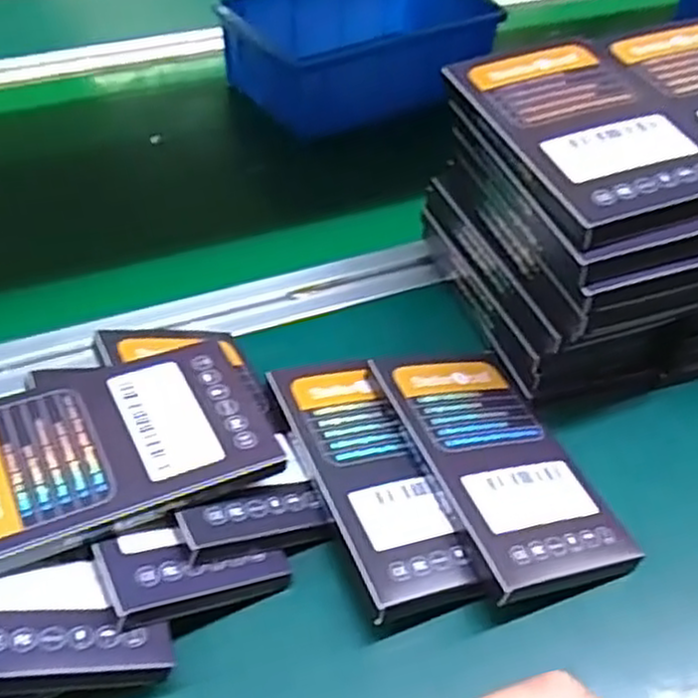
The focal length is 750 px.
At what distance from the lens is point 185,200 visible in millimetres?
744

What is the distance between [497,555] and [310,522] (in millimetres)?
81

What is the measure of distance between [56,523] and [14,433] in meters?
0.05

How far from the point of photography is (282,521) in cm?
31.5

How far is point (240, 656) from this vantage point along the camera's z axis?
0.30 m

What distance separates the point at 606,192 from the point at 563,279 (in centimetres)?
4.0

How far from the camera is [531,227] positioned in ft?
1.14

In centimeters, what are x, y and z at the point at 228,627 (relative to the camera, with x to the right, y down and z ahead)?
(-5.1, 11.8, 30.8)

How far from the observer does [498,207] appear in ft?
1.23

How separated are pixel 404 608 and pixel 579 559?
7.9 cm

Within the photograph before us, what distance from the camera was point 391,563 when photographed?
0.30 meters

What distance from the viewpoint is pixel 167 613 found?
0.28 m

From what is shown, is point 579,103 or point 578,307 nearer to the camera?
point 578,307

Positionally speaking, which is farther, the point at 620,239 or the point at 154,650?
the point at 620,239

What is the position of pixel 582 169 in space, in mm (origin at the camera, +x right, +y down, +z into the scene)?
(98, -75, 327)

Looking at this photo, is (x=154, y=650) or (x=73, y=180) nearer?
(x=154, y=650)

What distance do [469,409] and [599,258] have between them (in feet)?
0.31

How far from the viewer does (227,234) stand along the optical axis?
2.590 ft

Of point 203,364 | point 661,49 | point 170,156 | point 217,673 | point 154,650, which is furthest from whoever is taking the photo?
point 170,156

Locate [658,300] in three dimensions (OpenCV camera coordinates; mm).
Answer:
(138, -21, 343)

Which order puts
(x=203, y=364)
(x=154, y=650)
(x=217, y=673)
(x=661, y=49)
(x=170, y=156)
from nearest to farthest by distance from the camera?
(x=154, y=650), (x=217, y=673), (x=203, y=364), (x=661, y=49), (x=170, y=156)

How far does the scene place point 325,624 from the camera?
12.46 inches

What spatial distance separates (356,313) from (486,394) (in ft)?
0.32
